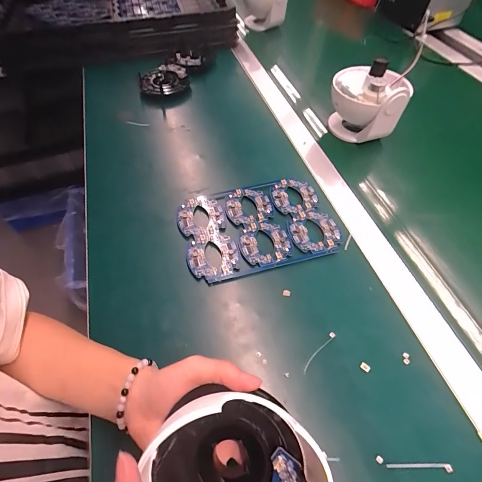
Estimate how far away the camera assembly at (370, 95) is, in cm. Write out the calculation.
Edges: (331, 92), (413, 92)
True size ≈ 13.7 cm
Size in pixels = 413 − 331 = 82 px
Focal length ≈ 300 px
Depth = focal length × true size ÷ size in pixels = 300 × 13.7 ÷ 82 = 50.1 cm
